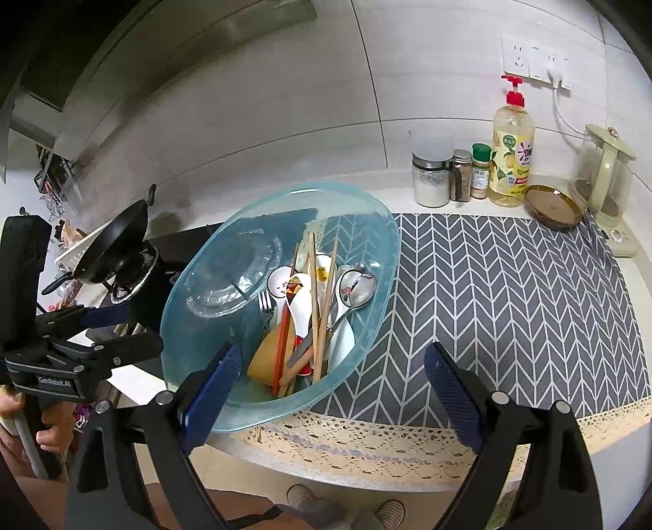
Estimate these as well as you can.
What is the distance between the camera and the utensils located at [314, 314]? (in m) Leave out the unit.

0.297

Depth difference? pixel [455, 89] vs. the chevron mat located at [509, 294]. (in m) Leave out the unit.

0.045

How much distance separates the camera from pixel [402, 199]? (in m) Leave out the unit.

0.491

How far are pixel [416, 297] and pixel [214, 164] from each other? (in m) Leave out the unit.

0.598

Tell me how far into the scene pixel [416, 297] sits, measured from the camera. (in m) Leave out the unit.

0.332

Depth of pixel [188, 298] from the viewer? (in m) Leave out the unit.

0.288

